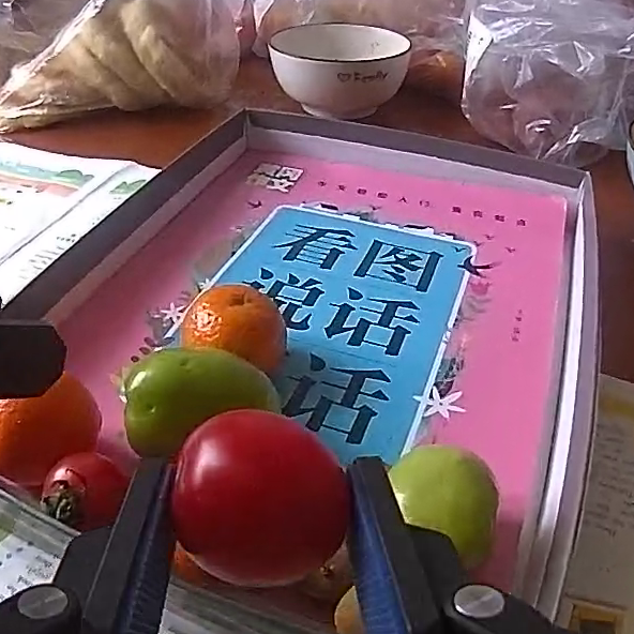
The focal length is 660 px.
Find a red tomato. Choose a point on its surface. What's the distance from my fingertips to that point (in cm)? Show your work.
Where the fingertips would meet: at (269, 487), depth ≈ 12.9 cm
Red tomato: at (261, 493), depth ≈ 10.4 cm
Forward = object depth − fingertip depth = 10.4 − 12.9 = -2.5 cm
Right of the fingertips ≈ -0.1 cm
Down from the fingertips ≈ -0.6 cm
Total distance = √(forward² + right² + down²) = √((-2.5)² + (-0.1)² + (-0.6)²) = 2.6 cm
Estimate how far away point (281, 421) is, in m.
0.114
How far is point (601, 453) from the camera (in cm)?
23.8
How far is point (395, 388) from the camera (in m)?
0.259
